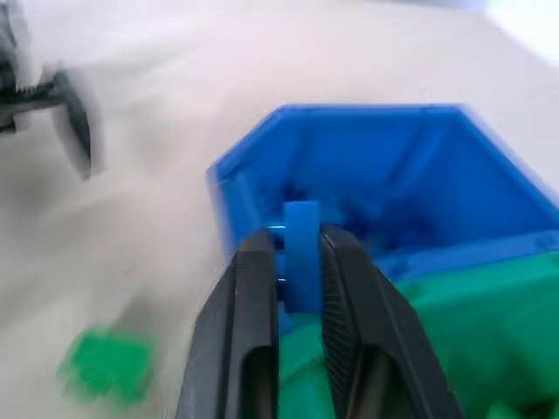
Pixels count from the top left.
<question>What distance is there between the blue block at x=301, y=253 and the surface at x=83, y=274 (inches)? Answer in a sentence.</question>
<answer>The distance from the blue block at x=301, y=253 to the surface at x=83, y=274 is 7.0 in.</answer>
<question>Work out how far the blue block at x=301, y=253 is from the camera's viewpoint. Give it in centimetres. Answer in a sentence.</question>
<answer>The camera is separated from the blue block at x=301, y=253 by 8.6 cm.</answer>
